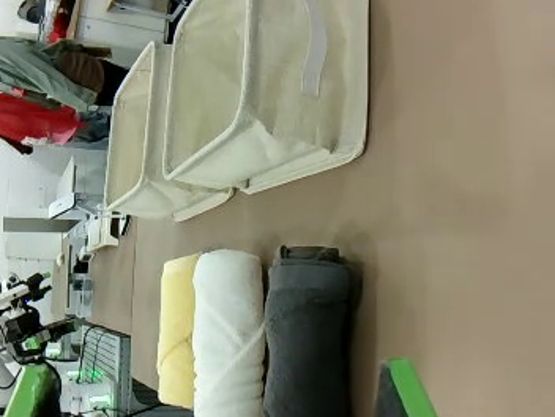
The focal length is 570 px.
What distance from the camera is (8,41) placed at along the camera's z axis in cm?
253.7

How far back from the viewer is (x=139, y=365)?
1.181 meters

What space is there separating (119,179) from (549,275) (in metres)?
0.816

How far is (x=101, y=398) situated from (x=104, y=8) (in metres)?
3.033

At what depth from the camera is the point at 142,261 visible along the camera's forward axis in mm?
1248

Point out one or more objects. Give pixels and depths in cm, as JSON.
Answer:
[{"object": "dark grey towel", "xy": [308, 359], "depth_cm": 47.9}]

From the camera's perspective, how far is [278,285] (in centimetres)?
50.5

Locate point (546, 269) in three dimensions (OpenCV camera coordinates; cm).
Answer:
(17.3, 3.7, 34.1)

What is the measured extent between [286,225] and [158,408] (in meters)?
1.716

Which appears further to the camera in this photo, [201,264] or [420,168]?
[201,264]

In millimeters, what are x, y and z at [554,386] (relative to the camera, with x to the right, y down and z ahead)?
(175, 108, 319)

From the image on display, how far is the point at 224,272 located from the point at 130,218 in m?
1.721

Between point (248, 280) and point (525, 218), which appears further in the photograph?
point (248, 280)

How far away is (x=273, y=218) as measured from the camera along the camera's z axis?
0.698 m

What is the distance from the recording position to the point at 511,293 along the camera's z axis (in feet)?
1.196

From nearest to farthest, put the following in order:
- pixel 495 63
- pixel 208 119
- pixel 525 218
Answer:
pixel 525 218
pixel 495 63
pixel 208 119

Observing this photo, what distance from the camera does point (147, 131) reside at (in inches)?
29.77

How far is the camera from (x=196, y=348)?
663 mm
